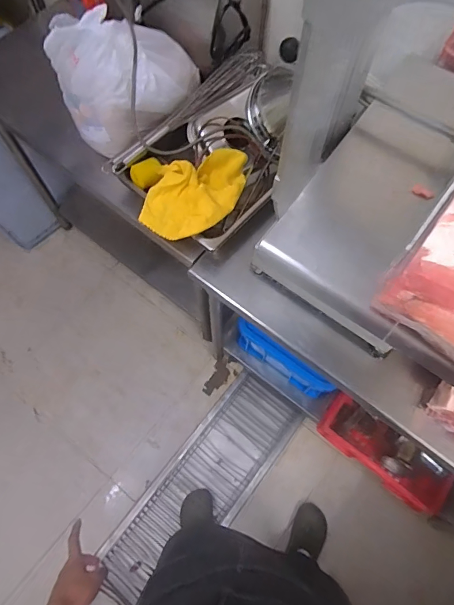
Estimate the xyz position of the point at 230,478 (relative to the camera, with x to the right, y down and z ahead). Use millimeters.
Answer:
(13, 698, 1569)

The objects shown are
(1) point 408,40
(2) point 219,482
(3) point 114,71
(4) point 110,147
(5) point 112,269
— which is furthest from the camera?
(5) point 112,269

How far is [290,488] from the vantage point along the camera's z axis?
153.2cm

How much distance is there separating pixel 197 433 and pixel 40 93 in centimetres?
141.6

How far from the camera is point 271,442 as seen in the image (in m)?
1.605

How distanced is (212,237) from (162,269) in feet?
2.914

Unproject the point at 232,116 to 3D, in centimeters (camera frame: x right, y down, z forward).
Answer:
(1.3, -44.1, 93.9)

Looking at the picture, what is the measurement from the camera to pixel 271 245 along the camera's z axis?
20.18 inches

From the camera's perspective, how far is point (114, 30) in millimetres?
803

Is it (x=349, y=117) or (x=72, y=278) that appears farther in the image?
(x=72, y=278)

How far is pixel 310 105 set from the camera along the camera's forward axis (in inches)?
19.61

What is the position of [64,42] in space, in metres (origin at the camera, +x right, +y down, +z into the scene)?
(-0.343, -0.547, 0.834)

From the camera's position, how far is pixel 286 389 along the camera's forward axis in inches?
57.08

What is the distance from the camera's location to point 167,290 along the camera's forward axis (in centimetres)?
174.1

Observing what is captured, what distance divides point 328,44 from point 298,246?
22.6cm

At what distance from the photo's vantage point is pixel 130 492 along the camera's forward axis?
1.542 meters

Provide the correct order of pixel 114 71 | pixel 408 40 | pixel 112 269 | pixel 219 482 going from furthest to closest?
pixel 112 269 → pixel 219 482 → pixel 114 71 → pixel 408 40

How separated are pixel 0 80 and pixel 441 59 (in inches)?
51.85

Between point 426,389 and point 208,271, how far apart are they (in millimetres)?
516

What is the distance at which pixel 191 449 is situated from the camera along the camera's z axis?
1608 millimetres

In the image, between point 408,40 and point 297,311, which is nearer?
point 408,40

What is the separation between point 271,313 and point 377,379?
0.263 meters

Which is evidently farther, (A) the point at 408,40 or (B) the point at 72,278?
(B) the point at 72,278
